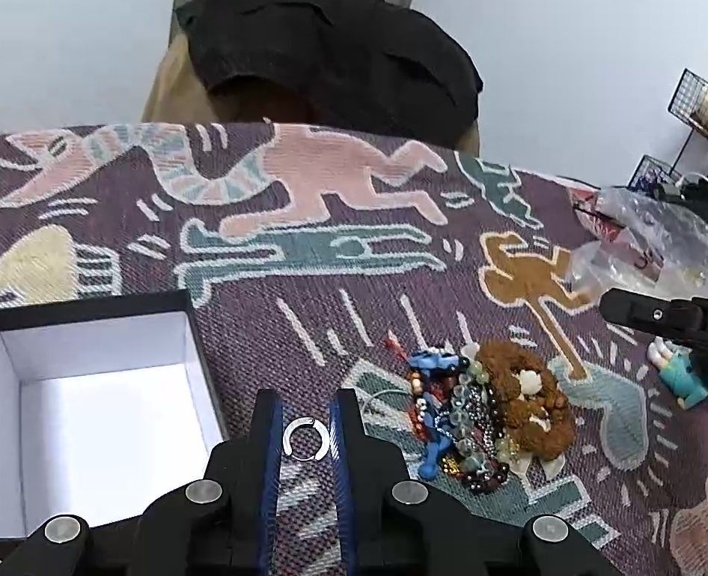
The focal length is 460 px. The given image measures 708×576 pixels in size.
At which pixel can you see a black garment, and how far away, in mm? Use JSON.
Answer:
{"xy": [337, 55], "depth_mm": 617}

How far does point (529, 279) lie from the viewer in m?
0.425

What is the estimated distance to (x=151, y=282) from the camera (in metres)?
0.289

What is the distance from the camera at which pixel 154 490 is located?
0.187 metres

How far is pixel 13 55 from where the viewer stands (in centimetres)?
109.5

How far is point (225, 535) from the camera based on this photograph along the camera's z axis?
0.218ft

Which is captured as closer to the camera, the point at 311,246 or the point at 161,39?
the point at 311,246

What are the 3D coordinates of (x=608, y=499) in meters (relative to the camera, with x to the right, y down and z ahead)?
(0.178, 0.143, 0.257)

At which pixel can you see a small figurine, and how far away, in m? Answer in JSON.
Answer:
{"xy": [681, 370], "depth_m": 0.356}

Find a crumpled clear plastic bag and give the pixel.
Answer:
(658, 243)

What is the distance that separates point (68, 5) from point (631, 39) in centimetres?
163.5

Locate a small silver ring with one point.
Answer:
(307, 439)

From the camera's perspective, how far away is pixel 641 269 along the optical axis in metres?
0.434

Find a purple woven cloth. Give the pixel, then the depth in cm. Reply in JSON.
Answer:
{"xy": [150, 228], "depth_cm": 33.0}

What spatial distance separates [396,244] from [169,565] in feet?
1.192

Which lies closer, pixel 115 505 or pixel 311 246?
pixel 115 505

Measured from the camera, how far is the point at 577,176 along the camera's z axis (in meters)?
1.040

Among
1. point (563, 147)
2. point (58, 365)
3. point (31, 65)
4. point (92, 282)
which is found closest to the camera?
point (58, 365)

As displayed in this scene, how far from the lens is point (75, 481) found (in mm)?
177

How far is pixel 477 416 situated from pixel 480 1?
1433 mm

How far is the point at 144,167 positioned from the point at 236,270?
0.522 feet

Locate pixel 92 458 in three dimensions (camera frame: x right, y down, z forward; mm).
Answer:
(-126, 85, 189)

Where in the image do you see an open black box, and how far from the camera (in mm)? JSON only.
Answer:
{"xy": [0, 422], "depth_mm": 151}
